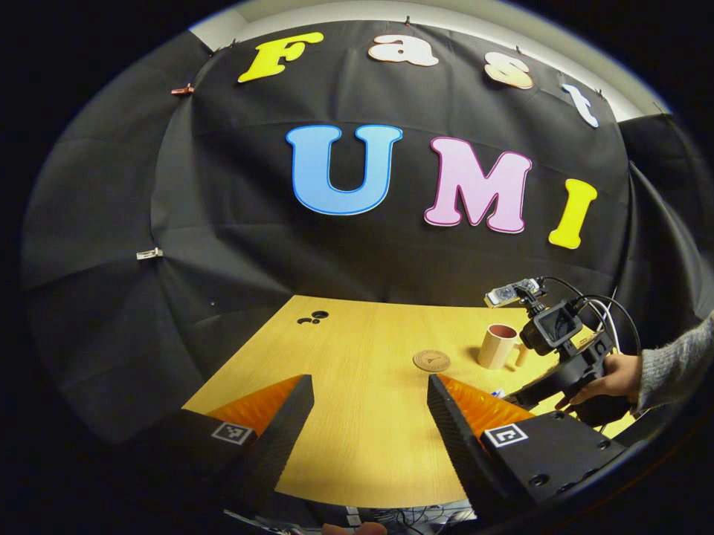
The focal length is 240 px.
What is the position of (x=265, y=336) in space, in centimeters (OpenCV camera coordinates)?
(-24.4, 20.3, 57.4)

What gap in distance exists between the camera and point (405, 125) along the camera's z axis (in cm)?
57.3

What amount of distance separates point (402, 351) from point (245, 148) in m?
0.807

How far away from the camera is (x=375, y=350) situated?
54.9 centimetres

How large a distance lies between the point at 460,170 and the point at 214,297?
92.0 centimetres

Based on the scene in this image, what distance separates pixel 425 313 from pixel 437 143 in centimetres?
62.0

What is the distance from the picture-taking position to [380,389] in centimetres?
40.8

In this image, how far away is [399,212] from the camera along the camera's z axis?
67.8 centimetres

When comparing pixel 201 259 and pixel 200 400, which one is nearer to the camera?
pixel 200 400

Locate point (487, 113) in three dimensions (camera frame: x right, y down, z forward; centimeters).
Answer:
(40.2, -57.0, 52.2)

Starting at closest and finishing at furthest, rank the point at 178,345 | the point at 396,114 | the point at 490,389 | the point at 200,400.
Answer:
the point at 200,400
the point at 490,389
the point at 396,114
the point at 178,345

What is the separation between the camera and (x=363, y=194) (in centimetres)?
66.1

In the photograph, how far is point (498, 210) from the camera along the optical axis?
25.25 inches

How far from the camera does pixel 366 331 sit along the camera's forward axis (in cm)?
63.6

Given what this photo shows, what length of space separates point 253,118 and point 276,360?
0.787 meters

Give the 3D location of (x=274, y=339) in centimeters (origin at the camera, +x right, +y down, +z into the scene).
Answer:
(-21.6, 20.9, 56.1)

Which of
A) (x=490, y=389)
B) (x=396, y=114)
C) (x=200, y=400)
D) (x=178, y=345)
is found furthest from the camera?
(x=178, y=345)

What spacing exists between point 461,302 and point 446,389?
75.9 cm

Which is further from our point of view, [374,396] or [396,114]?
[396,114]

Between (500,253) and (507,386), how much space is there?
495mm

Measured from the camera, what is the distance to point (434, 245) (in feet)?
2.332

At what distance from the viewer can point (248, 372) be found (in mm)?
423

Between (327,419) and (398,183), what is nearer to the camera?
(327,419)
